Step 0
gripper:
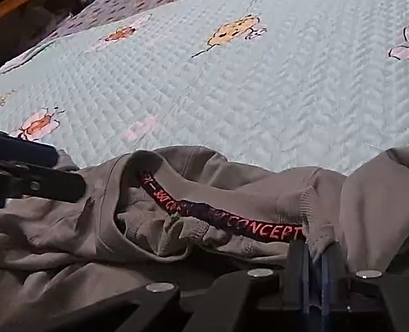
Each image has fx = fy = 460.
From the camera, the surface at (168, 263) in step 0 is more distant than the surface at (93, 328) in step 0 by 125 millimeters.
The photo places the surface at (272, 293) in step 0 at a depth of 99 millimeters.
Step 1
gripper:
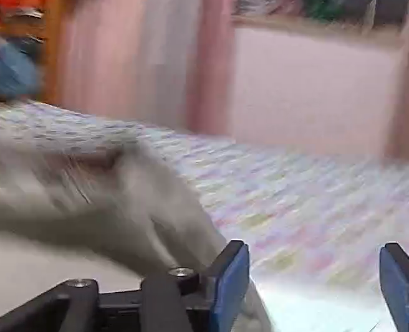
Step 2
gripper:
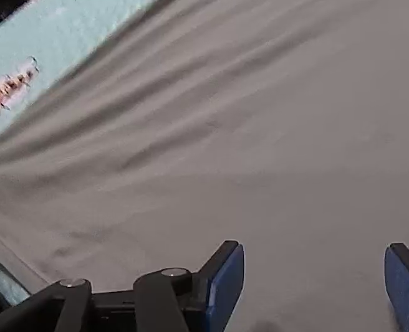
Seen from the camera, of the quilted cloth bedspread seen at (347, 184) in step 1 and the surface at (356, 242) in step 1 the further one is the quilted cloth bedspread seen at (347, 184) in step 1.
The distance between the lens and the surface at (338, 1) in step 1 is 2497 millimeters.
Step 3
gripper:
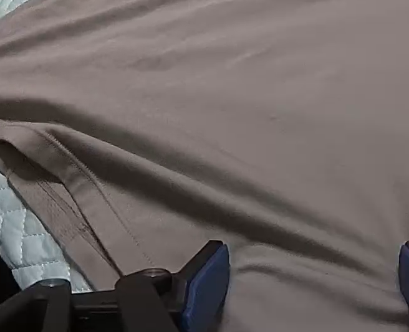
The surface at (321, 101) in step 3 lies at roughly 208 millimeters from the camera.
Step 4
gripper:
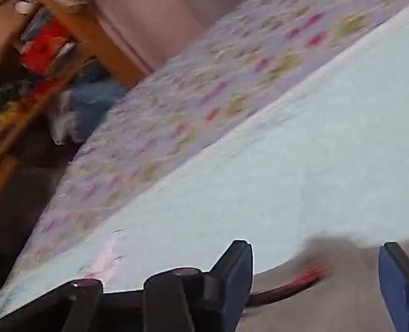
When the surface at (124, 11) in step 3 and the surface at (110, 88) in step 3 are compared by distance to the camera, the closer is the surface at (110, 88) in step 3.
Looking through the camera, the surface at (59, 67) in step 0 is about 957 millimeters away.
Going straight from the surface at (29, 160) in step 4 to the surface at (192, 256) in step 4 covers 2041 millimeters.
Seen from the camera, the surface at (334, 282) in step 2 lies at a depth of 179 millimeters.
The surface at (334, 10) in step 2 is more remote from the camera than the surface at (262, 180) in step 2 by 85 millimeters.
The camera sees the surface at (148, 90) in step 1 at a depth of 2181 millimeters.
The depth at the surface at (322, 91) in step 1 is 2149 millimeters.
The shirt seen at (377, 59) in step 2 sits 260 millimeters from the camera.
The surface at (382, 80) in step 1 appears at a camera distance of 2062 millimeters.
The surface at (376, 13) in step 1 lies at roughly 2228 millimeters from the camera.
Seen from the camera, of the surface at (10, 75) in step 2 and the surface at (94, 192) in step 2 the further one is the surface at (10, 75) in step 2.
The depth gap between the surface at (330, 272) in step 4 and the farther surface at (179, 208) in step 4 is 254 millimeters.
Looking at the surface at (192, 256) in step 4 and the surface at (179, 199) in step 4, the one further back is the surface at (179, 199) in step 4.
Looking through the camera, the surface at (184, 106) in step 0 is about 503 millimeters away.
